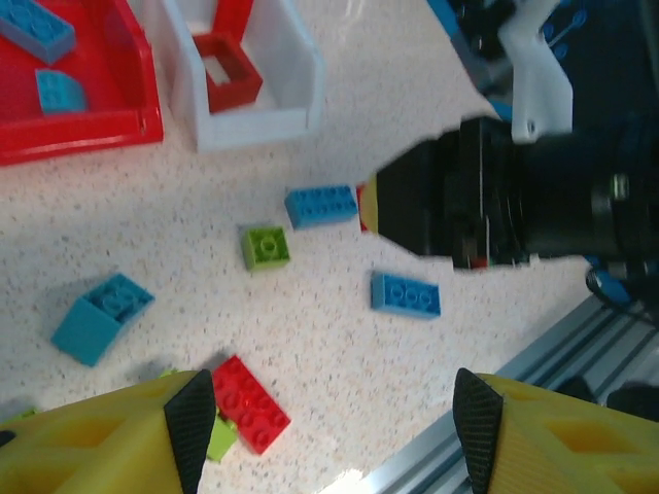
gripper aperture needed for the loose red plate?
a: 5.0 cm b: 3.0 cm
b
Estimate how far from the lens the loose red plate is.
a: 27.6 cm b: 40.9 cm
a
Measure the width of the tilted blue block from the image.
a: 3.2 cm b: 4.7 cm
a
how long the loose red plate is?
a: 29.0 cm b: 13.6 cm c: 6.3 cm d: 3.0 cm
c
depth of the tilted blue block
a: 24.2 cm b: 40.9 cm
a
